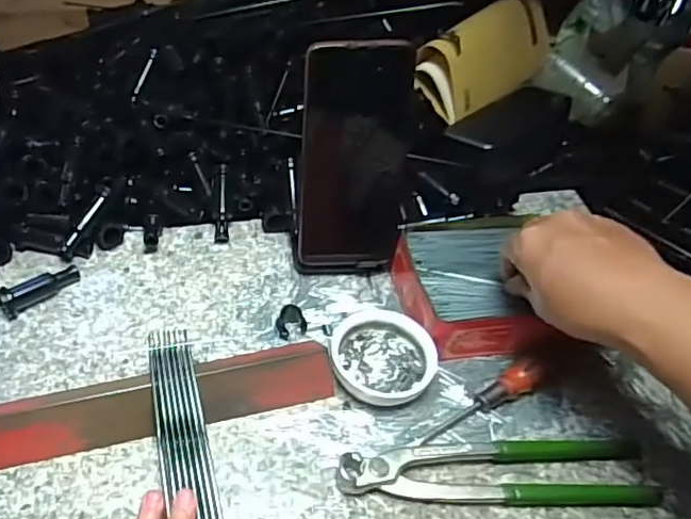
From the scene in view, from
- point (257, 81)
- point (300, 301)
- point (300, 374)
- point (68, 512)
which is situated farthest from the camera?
point (257, 81)

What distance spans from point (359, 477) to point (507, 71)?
44.4 centimetres

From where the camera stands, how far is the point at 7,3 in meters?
0.58

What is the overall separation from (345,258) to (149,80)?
253 mm

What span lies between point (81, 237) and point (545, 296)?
0.35 meters

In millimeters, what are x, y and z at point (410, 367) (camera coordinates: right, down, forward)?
(44, 79, 456)

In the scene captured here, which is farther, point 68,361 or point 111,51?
point 111,51

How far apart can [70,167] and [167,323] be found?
16.6 cm

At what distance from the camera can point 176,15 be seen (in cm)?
59.4

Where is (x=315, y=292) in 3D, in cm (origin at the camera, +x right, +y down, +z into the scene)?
(-2.8, 2.8, 50.6)

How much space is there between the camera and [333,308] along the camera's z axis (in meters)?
0.50

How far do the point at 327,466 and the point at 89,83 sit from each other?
418 millimetres

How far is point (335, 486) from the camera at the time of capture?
39.4 centimetres

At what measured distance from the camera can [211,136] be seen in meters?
0.57

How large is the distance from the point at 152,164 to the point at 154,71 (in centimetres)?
10.2

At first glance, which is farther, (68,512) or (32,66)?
(32,66)

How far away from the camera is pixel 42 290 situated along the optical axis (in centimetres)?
45.4

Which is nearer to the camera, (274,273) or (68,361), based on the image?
(68,361)

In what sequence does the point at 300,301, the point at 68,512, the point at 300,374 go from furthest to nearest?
the point at 300,301
the point at 300,374
the point at 68,512

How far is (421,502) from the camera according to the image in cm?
39.8

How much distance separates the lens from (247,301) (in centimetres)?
49.0

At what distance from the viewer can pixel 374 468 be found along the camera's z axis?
0.39 meters

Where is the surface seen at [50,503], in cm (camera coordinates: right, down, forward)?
(-18.8, 15.6, 35.2)
